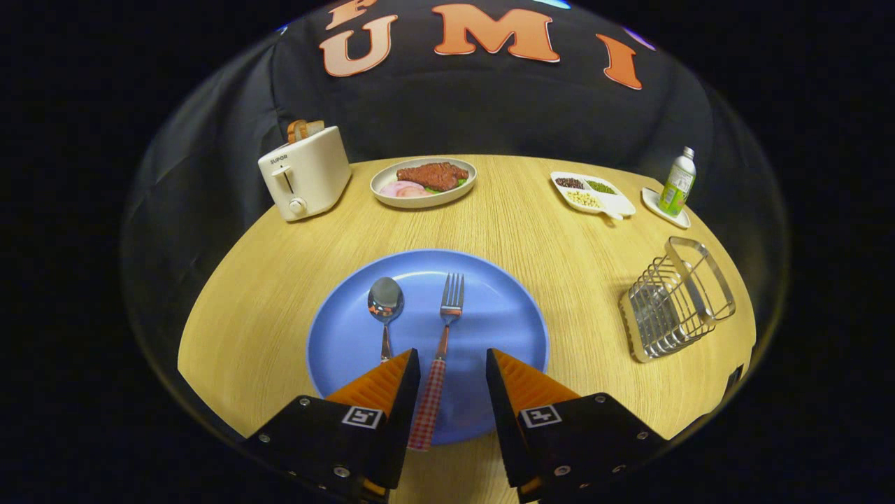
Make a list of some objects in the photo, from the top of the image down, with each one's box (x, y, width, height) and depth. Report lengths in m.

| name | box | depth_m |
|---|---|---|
| white toaster | [258, 126, 94, 95] | 0.316 |
| white divided plate | [371, 158, 106, 51] | 0.448 |
| brown cooked meat | [397, 162, 71, 29] | 0.404 |
| white divided plate | [550, 172, 86, 44] | 0.337 |
| blue plate | [307, 249, 242, 195] | 0.191 |
| metal spoon | [368, 277, 36, 86] | 0.217 |

